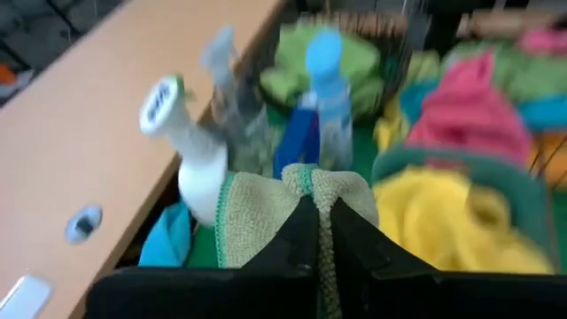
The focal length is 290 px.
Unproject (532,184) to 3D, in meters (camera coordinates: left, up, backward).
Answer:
(-0.284, -0.026, -0.326)

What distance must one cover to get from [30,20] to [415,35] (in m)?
4.281

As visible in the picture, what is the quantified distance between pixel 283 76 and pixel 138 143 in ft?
1.226

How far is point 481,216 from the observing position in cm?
36.2

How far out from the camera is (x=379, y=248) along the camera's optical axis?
67 millimetres

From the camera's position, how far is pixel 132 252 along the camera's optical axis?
0.528 metres

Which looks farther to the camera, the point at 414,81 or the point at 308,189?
the point at 414,81

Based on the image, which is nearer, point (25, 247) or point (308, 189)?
point (308, 189)

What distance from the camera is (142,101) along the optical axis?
74.5 cm

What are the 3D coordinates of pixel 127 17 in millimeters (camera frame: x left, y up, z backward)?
(616, 563, -1100)

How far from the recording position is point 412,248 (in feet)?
0.985

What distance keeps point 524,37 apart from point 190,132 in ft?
1.886

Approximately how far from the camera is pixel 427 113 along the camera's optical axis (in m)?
0.465

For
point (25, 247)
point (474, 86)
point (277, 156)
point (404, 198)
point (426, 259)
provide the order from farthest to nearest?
1. point (25, 247)
2. point (474, 86)
3. point (404, 198)
4. point (426, 259)
5. point (277, 156)

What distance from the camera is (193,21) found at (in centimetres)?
95.1

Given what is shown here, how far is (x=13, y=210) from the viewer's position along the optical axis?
1.994 feet

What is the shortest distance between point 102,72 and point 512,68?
103.0cm

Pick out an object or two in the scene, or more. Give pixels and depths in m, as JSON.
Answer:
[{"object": "beige towel", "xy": [275, 217], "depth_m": 0.115}]
